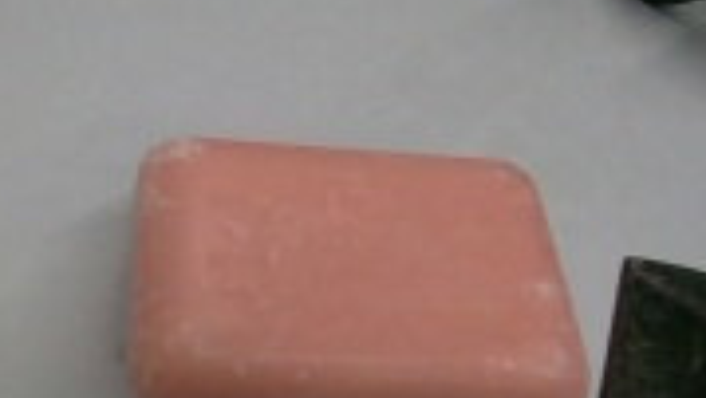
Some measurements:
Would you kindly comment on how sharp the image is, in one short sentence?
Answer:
The image is rather soft and blurry, with little fine detail.
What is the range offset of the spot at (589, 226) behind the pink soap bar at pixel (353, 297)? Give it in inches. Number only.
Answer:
2.5
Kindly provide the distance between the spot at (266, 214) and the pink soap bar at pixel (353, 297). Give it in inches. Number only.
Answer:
0.8
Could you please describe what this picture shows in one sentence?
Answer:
A pink, rounded block that looks like a bar of soap rests on a plain light grey surface, with a dark object partly visible at the lower right and another dark bit at the top right corner.
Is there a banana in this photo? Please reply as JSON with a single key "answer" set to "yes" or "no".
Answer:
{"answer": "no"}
